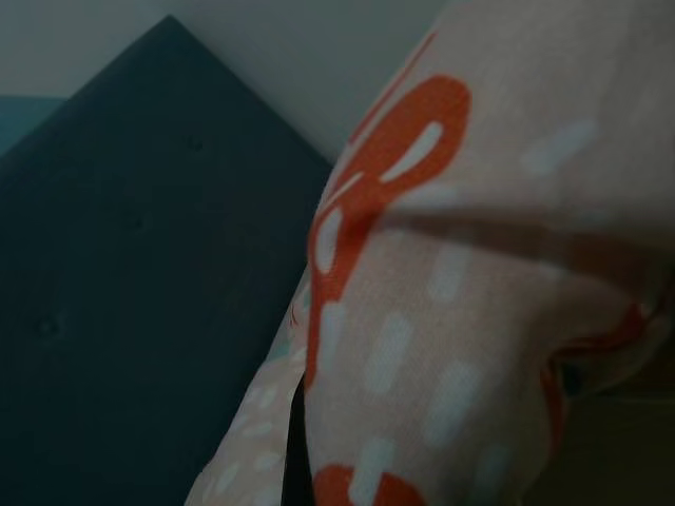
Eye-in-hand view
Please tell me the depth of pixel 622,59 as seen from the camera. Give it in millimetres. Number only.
67
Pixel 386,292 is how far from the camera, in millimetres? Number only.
66
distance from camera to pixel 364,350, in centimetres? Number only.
6.5
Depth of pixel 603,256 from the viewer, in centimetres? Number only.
6.5
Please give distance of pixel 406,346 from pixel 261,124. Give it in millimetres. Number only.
952
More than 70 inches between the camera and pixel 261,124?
no
